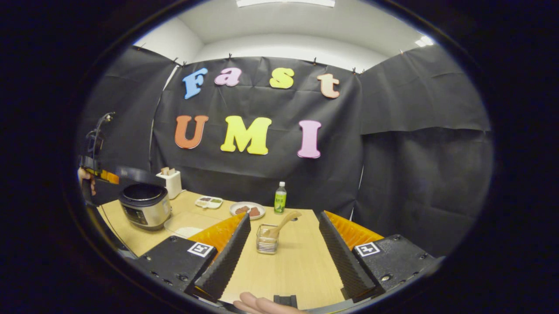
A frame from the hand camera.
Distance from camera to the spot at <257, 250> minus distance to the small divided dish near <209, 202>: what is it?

-353 millimetres

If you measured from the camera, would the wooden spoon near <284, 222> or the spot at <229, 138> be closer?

the wooden spoon near <284, 222>

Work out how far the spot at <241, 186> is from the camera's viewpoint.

993 millimetres

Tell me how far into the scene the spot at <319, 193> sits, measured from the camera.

989 millimetres

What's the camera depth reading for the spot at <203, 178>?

958 millimetres

